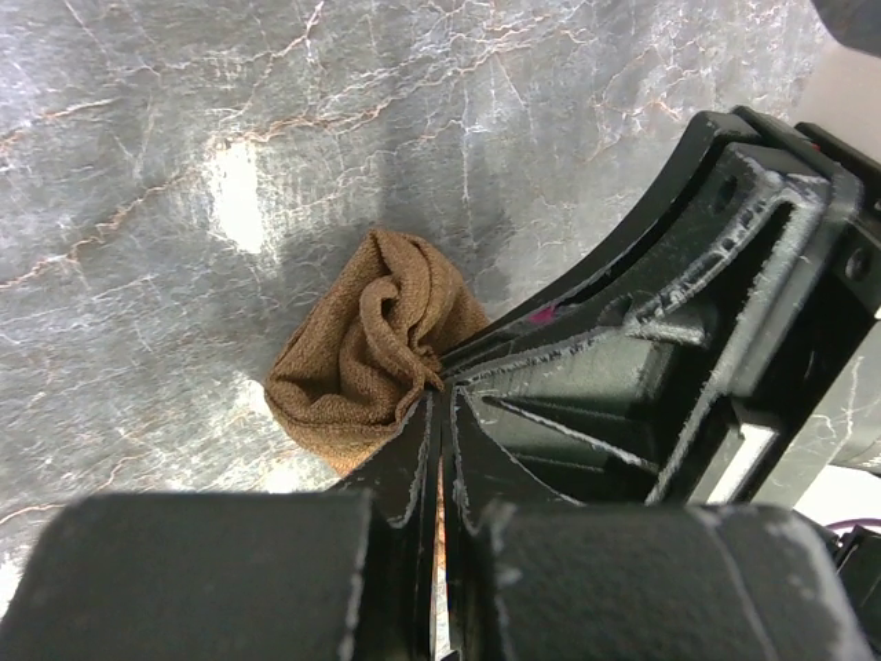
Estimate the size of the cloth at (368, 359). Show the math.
Actual size ≈ 6.5 cm
Opposite edges: (303, 446), (444, 258)
Size in the image = √((444 - 303)² + (446 - 258)²) = 235 px
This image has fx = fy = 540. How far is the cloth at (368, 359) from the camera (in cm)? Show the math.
Distance = focal length × actual size / size in the image = 540 × 6.5 / 235 = 14.9 cm
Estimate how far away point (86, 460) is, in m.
0.134
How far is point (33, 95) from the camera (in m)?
0.104
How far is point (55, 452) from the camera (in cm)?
12.9
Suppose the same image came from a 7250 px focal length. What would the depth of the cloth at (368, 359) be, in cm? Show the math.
Distance = focal length × actual size / size in the image = 7250 × 6.5 / 235 = 200.5 cm
